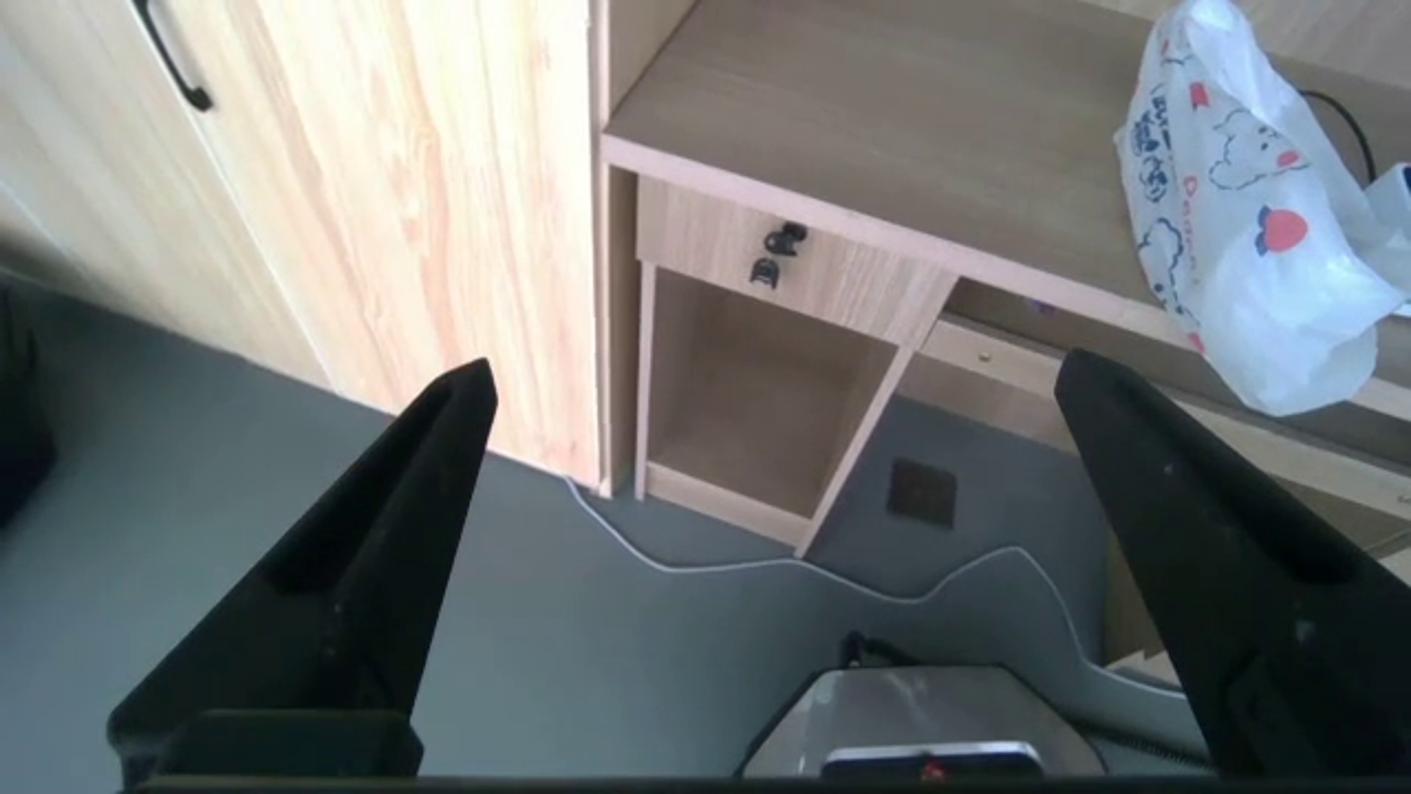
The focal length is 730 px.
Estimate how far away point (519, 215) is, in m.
0.660
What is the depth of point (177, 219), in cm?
85.1
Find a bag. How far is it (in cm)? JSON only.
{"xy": [1271, 256], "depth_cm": 42.6}
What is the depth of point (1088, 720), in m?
1.006
